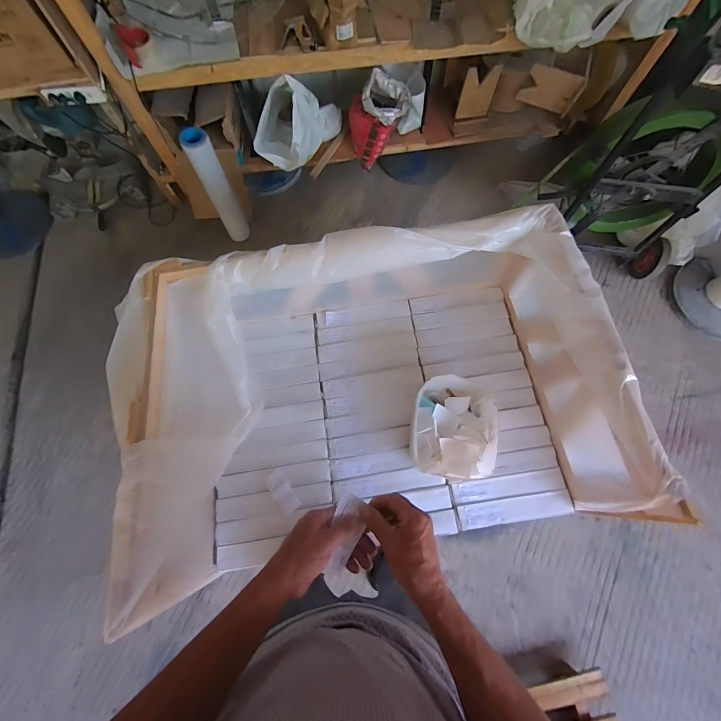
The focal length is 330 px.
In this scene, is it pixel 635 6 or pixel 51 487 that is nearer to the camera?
pixel 635 6

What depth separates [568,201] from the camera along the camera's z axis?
4.760ft

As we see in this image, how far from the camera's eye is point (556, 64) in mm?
1560

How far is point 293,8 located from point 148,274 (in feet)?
4.390

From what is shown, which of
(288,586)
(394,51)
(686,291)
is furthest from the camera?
(686,291)

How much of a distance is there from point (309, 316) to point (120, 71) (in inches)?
45.20

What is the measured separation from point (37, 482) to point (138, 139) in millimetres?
1579

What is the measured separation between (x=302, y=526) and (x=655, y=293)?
2094 mm

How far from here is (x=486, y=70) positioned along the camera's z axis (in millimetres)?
1559

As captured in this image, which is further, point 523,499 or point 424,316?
point 424,316

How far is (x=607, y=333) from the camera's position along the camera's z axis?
0.727m

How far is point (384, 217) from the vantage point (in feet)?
5.976

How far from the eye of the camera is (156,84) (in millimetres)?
1285

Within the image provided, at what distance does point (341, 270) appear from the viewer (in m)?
0.825

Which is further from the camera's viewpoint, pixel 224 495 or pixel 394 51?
pixel 394 51

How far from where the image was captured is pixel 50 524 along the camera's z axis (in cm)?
143.2

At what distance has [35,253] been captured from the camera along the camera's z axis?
1.790m

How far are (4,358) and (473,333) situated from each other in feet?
7.294

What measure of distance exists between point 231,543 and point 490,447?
0.725 meters

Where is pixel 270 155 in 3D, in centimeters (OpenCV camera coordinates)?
(-43.4, -98.6, 159.4)

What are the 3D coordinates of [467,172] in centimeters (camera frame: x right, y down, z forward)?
(63.1, -111.2, 196.5)

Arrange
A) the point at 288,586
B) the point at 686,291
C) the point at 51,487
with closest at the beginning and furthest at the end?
the point at 288,586, the point at 51,487, the point at 686,291

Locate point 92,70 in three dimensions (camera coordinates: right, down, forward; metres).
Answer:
(-0.953, -1.030, 1.179)
